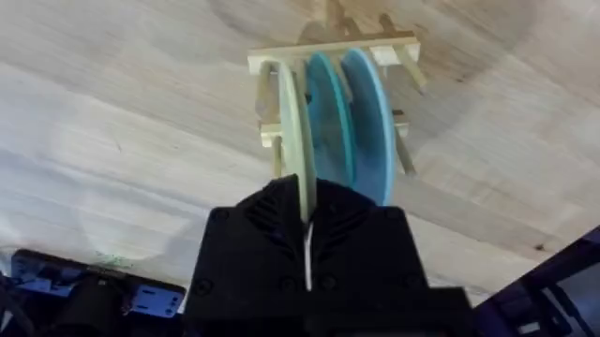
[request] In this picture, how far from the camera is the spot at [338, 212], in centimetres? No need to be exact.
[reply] Maybe 15 centimetres.
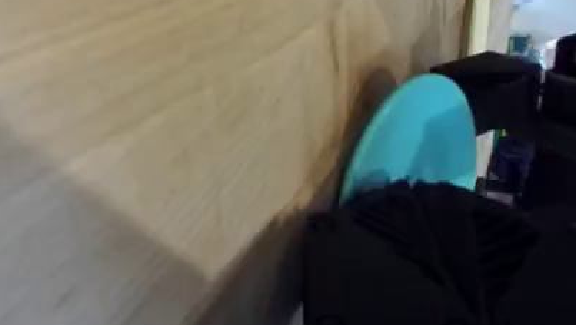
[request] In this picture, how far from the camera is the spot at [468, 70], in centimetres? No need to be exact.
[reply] Maybe 29 centimetres.
